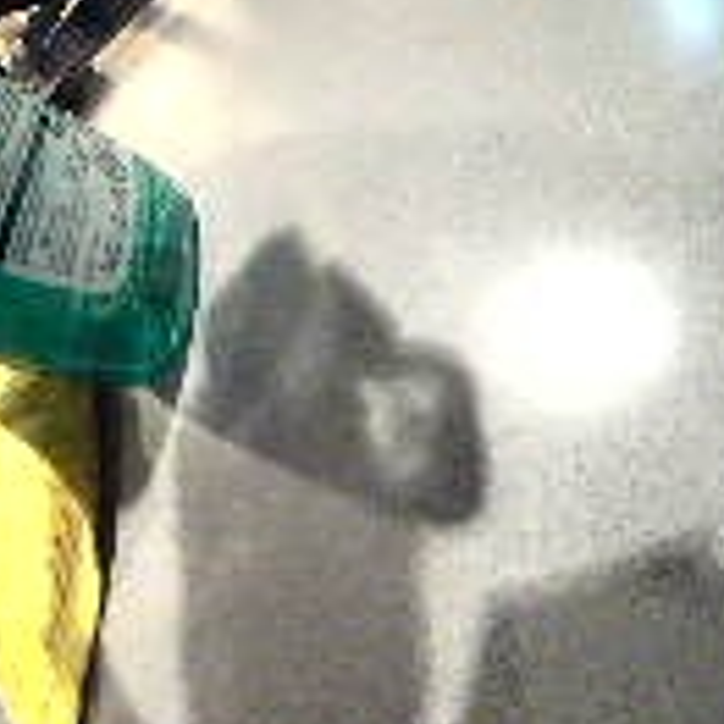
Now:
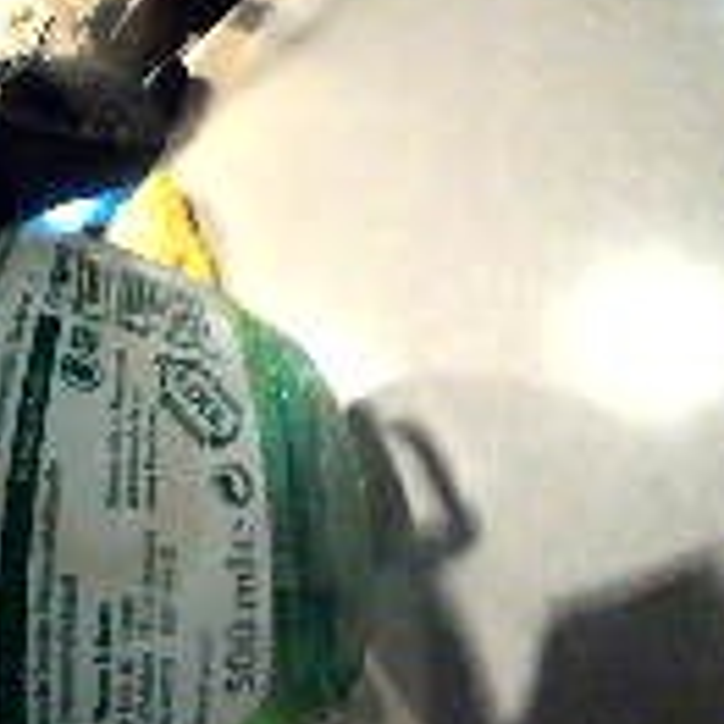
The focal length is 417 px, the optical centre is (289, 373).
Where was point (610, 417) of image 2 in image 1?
[308, 244]
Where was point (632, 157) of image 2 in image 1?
[342, 77]
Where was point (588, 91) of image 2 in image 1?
[326, 43]
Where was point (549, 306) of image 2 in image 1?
[275, 186]
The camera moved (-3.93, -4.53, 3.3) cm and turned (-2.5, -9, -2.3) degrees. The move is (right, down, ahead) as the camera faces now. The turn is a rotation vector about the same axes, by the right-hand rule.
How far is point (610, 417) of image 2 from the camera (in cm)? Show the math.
In image 1: (308, 244)
Lens distortion: too large to triangulate
Depth by eye ≈ 6.7 cm
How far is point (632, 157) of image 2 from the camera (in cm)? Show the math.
In image 1: (342, 77)
Lens distortion: too large to triangulate
Depth by eye ≈ 6.8 cm
